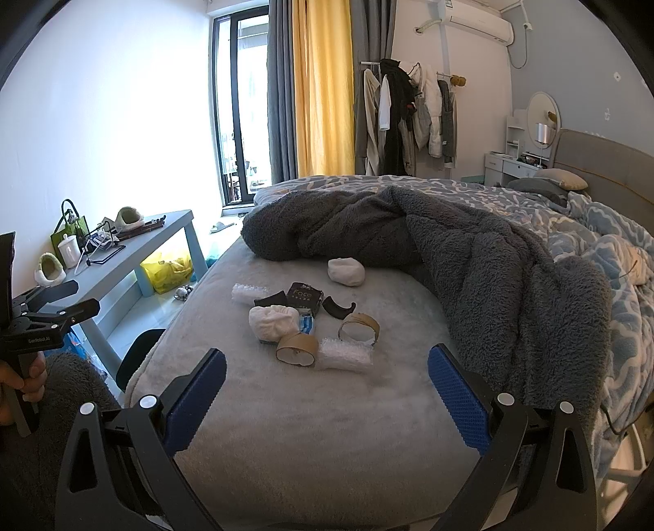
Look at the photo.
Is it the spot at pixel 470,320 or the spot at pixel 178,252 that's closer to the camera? The spot at pixel 470,320
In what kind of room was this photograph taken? The photograph was taken in a bedroom.
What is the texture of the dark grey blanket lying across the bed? Fluffy and fleecy
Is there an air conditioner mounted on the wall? Yes, there is.
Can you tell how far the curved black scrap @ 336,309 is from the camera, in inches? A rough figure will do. 15in
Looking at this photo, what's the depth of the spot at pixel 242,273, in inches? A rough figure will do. 19in
